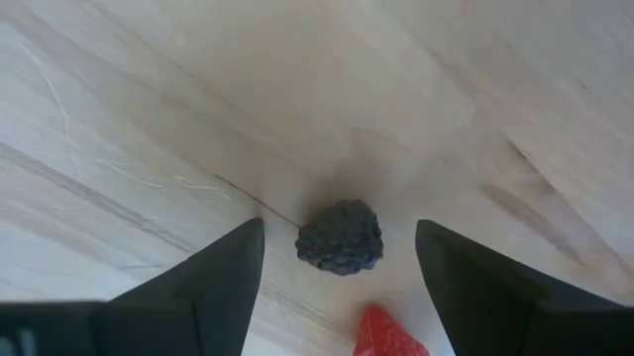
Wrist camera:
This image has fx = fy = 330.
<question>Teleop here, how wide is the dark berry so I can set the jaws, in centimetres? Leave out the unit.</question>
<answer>2.8</answer>
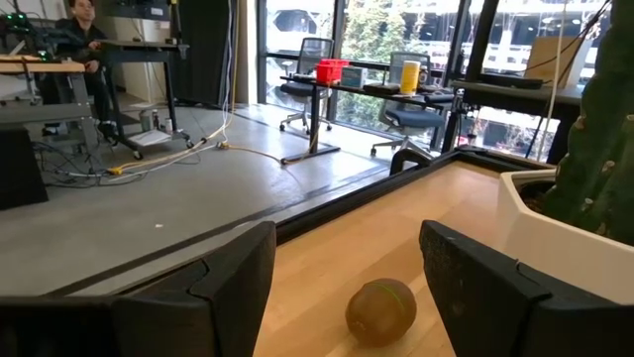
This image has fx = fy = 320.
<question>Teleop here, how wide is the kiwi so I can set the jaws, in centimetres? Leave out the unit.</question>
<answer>6.3</answer>
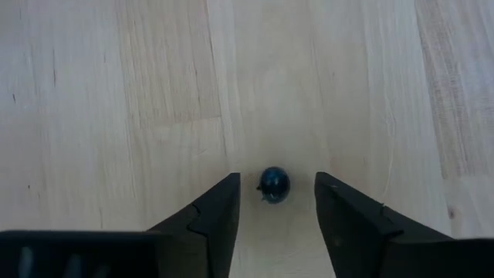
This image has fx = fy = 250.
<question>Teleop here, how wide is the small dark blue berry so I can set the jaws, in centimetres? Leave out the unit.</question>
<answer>1.4</answer>
